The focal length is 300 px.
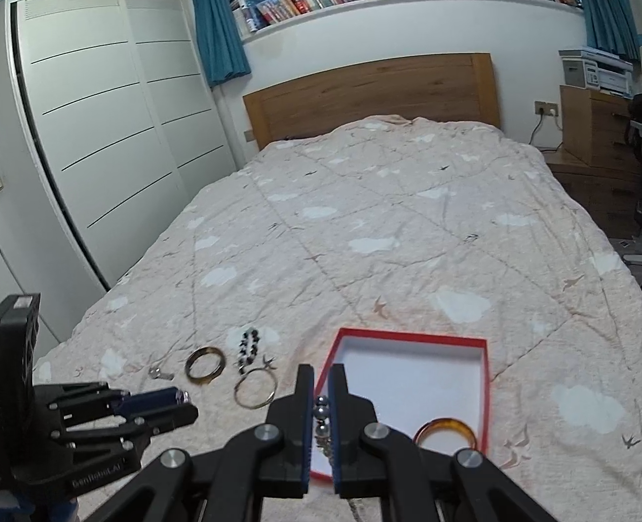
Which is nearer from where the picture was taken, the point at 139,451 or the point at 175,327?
the point at 139,451

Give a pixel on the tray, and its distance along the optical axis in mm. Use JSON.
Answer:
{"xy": [486, 380], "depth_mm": 303}

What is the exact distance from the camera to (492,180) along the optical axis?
2.732 ft

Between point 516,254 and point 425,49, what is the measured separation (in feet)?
4.91

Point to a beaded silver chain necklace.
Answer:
[321,417]

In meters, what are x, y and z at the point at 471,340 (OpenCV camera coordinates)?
(0.195, 0.098, 0.349)

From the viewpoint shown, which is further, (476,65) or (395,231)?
(476,65)

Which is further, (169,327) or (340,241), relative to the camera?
(340,241)

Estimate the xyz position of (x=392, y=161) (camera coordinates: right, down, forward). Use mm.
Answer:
(278, -396, 1130)

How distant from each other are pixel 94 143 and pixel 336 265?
4.264 ft

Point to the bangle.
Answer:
(446, 424)

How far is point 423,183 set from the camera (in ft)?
2.98

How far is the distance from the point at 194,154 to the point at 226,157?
359mm

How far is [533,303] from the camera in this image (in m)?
0.40

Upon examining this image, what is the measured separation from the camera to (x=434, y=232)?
660 mm

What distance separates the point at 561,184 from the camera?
120.1 centimetres

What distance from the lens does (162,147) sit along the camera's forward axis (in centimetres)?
146.5

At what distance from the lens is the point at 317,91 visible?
1.67 meters

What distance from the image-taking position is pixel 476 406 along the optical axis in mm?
303

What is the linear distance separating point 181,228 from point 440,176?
98.3cm
